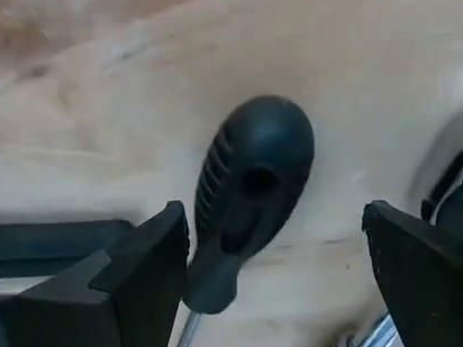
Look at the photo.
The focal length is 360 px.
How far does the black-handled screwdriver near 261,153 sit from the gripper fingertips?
0.023 meters.
